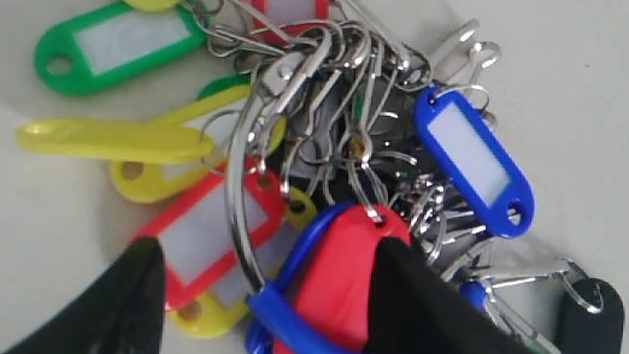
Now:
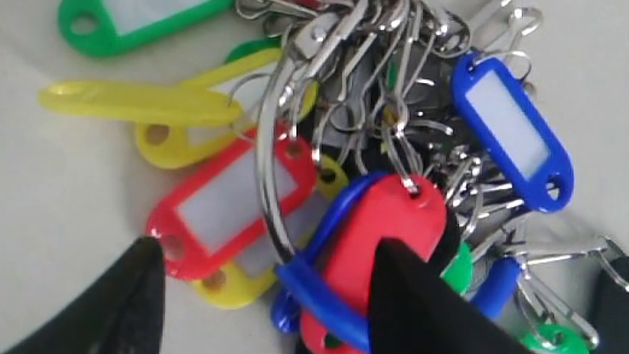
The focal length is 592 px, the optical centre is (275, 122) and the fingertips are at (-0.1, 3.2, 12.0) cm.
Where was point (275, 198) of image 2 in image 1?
[245, 227]
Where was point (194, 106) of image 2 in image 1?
[168, 142]
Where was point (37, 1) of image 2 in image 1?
[14, 44]
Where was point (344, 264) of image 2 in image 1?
[313, 293]
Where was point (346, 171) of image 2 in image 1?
[315, 202]
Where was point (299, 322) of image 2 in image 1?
[272, 350]
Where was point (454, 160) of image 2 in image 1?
[418, 189]
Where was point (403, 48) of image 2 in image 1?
[367, 83]
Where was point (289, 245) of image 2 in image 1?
[259, 274]
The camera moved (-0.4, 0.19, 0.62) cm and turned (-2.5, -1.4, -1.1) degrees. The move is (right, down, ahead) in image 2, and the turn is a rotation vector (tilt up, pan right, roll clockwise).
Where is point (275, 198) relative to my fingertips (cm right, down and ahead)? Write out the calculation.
Same point in image 1: (245, 227)
Lens distortion: small
With the camera's turn undone = (245, 227) rotated by (2.5, 1.4, 1.1) degrees = (258, 200)
Shift in x = 258 - 275 = -17 px
Pixels from centre = 258 - 275 = -17 px
Depth = (focal length * move right - pixels from centre * move ahead) / shift = (592 * (-0.4) - (-17) * 0.62) / (-17) = (-236.8 - (-10.54)) / (-17) = -226.26 / (-17) = 13.3 cm
Right of the camera = (x - centre x) * depth / focal length = (275 - 275) * 13.3 / 592 = 0.0 cm
Down from the camera = (y - centre y) * depth / focal length = (198 - 122) * 13.3 / 592 = 1.7 cm
From the fingertips = (right, down, depth) - fingertips = (0.0, 1.7, 13.3) - (-0.1, 3.2, 12.0) = (0.1, -1.5, 1.3) cm
Is that point where the fingertips would close? no
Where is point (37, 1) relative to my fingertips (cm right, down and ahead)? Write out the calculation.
Same point in image 1: (14, 44)
Lens distortion: small, but the point shifts too little to triangulate reliably
Depth ~ 15.1 cm
Right of the camera = (x - centre x) * depth / focal length = (37 - 275) * 15.1 / 592 = -6.1 cm
Down from the camera = (y - centre y) * depth / focal length = (1 - 122) * 15.1 / 592 = -3.1 cm
From the fingertips = (right, down, depth) - fingertips = (-6.1, -3.1, 15.1) - (-0.1, 3.2, 12.0) = (-6.0, -6.3, 3.1) cm
Is that point where the fingertips would close? no
